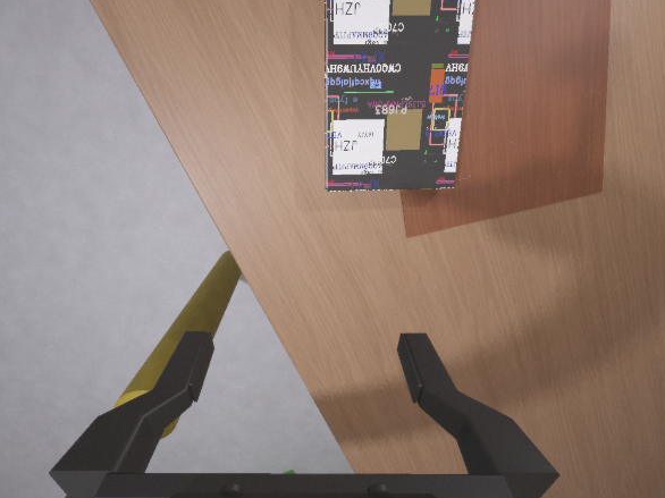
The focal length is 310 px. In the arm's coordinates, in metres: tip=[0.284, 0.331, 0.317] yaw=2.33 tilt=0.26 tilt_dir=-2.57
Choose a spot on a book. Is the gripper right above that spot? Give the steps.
Book: pixel (395, 82)
Where the gripper would land: (295, 216)
Error right in the picture ≈ 0.106 m
Error up in the picture ≈ 0.148 m
Picture right, in the arm's axes = (cos(yaw), sin(yaw)) = (cos(2.33), sin(2.33)) = (-0.688, 0.725)
Picture up, in the arm's axes = (-sin(yaw), cos(yaw)) = (-0.725, -0.688)
Move = error right · picture right + error up · picture up = 0.106 · (-0.688, 0.725) + 0.148 · (-0.725, -0.688) = (-0.180, -0.025) m
New position = tip + move = (0.284, 0.331) + (-0.180, -0.025) = (0.104, 0.306) m
Length of the move = √((-0.180)² + (-0.025)²) = 0.182 m
Lined up (within 0.02 m)? 0.182 ≥ 0.02, so no
